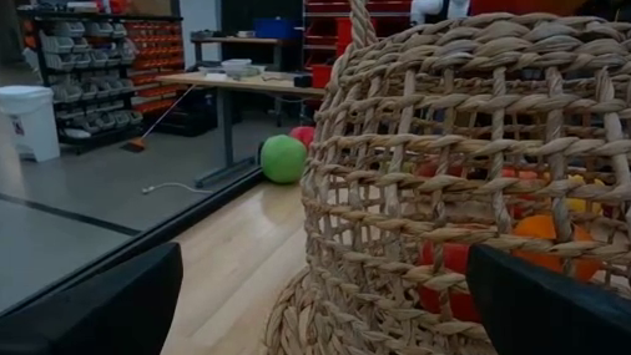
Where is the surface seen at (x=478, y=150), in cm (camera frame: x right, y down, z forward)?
(6.1, -1.0, 15.5)

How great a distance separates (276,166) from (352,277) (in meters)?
0.437

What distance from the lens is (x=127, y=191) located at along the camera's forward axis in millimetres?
2576

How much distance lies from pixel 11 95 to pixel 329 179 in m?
3.375

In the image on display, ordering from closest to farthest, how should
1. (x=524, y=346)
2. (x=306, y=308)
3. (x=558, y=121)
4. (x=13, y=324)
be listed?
(x=13, y=324), (x=524, y=346), (x=558, y=121), (x=306, y=308)

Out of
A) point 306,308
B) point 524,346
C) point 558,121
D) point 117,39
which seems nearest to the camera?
point 524,346

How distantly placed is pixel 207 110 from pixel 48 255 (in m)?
2.346

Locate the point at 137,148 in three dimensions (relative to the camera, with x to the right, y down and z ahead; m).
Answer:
(-1.531, -0.247, 3.410)

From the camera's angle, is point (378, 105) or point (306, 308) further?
point (306, 308)

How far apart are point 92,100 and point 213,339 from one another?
3599 mm

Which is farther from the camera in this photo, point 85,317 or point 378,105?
point 378,105

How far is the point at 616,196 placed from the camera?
13.5 centimetres

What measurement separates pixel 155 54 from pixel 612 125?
4.183 m

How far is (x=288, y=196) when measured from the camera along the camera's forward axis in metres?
0.597

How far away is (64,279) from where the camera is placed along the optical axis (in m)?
0.382

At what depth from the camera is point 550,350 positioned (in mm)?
79

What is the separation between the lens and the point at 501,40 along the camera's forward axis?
6.34 inches

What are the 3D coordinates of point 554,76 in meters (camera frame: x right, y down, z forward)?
(0.085, -0.036, 0.149)

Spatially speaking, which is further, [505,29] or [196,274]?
[196,274]

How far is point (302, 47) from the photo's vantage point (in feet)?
12.409

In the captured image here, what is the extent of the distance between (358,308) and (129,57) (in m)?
3.918

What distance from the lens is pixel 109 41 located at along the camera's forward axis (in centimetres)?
342.4

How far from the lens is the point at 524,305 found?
8.7 centimetres
